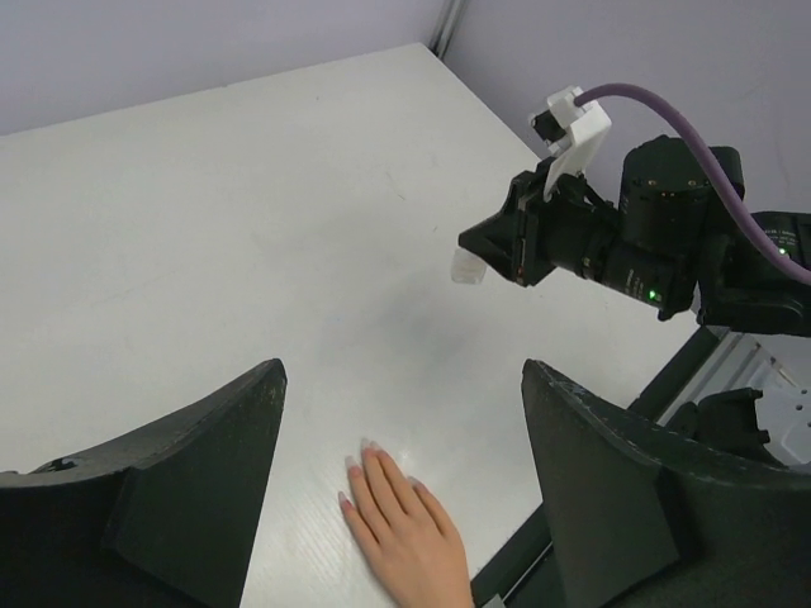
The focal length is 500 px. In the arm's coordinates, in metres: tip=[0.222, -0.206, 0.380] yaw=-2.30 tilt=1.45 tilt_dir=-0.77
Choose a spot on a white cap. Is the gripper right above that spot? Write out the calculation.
White cap: pixel (469, 269)
Where the gripper would land: (290, 535)
Offset right in the picture ≈ 0.150 m
Offset up in the picture ≈ 0.257 m
Picture right, in the arm's axes = (cos(yaw), sin(yaw)) = (cos(-2.30), sin(-2.30)) = (-0.666, -0.746)
Picture up, in the arm's axes = (-sin(yaw), cos(yaw)) = (0.746, -0.666)
Move = offset right · picture right + offset up · picture up = 0.150 · (-0.666, -0.746) + 0.257 · (0.746, -0.666) = (0.092, -0.283) m
Goal = tip + move = (0.222, -0.206) + (0.092, -0.283) = (0.314, -0.489) m
Length of the move = √(0.092² + (-0.283)²) = 0.298 m
Lined up (within 0.02 m)? 0.298 ≥ 0.02, so no
